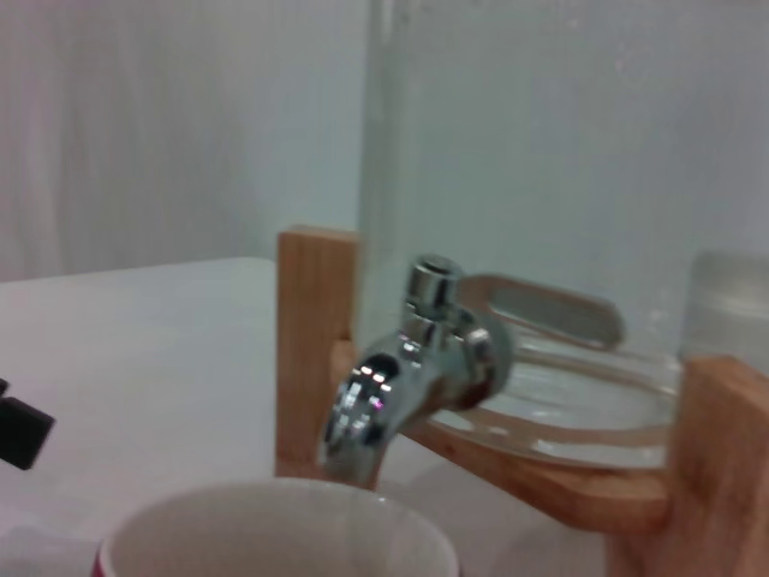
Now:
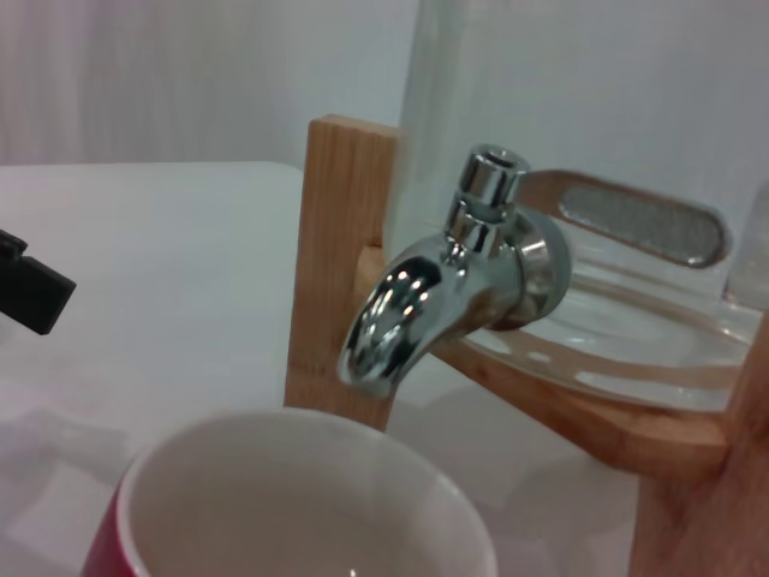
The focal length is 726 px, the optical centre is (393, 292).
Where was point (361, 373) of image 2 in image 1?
[339, 461]
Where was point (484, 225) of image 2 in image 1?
[431, 322]
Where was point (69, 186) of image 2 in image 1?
[52, 298]
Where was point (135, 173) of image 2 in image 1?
[116, 280]
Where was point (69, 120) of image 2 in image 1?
[48, 233]
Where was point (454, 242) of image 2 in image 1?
[407, 339]
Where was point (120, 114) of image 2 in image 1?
[99, 224]
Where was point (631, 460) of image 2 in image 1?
[587, 520]
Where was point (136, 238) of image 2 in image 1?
[120, 343]
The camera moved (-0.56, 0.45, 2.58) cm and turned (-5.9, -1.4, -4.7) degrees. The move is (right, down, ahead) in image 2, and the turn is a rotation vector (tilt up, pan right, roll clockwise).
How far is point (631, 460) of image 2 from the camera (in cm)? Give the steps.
Same point in image 1: (587, 520)
Lens distortion: small
Corrected for the turn = (587, 520) rotated by (5.9, 1.4, 4.7) degrees = (585, 457)
Disparity in x = 585 − 631 = -46 px
Pixels from centre = 585 − 393 = 192 px
Depth = (focal length × move right − pixels from centre × move ahead) ÷ disparity = (726 × (-0.56) − 192 × 2.58) ÷ (-46) = (-406.56 − 495.36) ÷ (-46) = -901.92 ÷ (-46) = 19.6 cm
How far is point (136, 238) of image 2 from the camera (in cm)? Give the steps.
Same point in image 1: (120, 343)
Lens distortion: small
Corrected for the turn = (120, 343) rotated by (5.9, 1.4, 4.7) degrees = (140, 247)
Disparity in y = 247 − 238 = 9 px, too small to triangulate
Depth ≈ 54.0 cm
